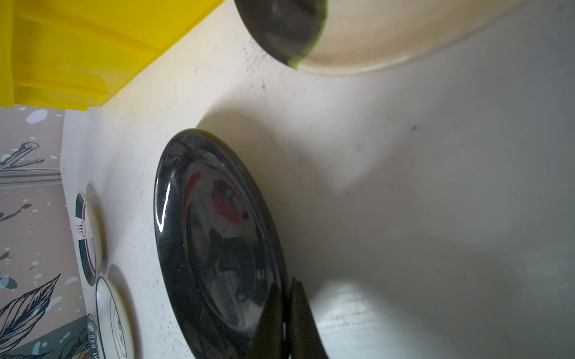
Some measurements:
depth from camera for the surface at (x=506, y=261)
About 2.5 in.
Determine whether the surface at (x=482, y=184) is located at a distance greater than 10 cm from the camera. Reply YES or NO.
NO.
